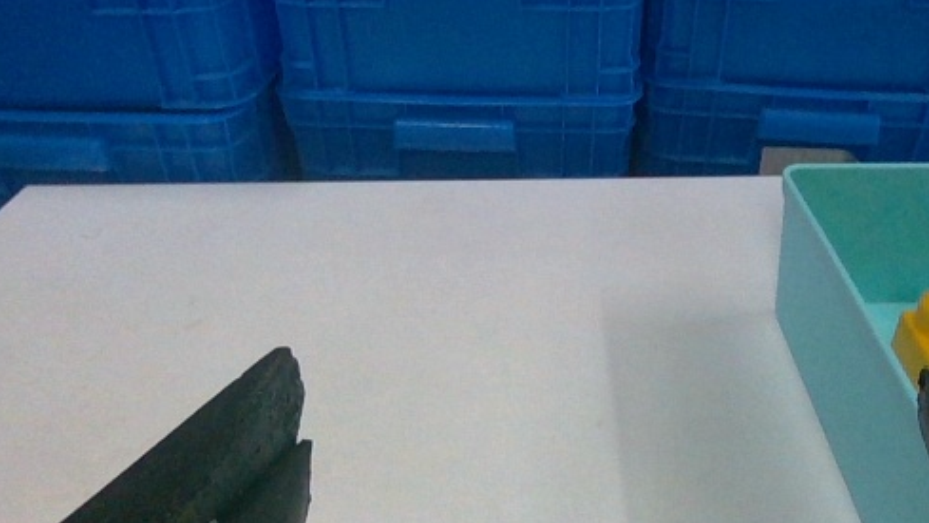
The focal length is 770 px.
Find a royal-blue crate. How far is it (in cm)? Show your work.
Pixel: (354, 135)
Edge pixels: (292, 133), (630, 141)
Size in pixels = √((630 - 292)² + (141 - 133)²) = 338 px
Real size ≈ 29.4 cm
Distance from the camera = focal length × real size / size in pixels = 770 × 29.4 / 338 = 67.0 cm
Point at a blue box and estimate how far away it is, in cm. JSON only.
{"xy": [700, 128], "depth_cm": 69.9}
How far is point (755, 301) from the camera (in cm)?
49.7
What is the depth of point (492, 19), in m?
0.612
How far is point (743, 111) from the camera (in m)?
0.686
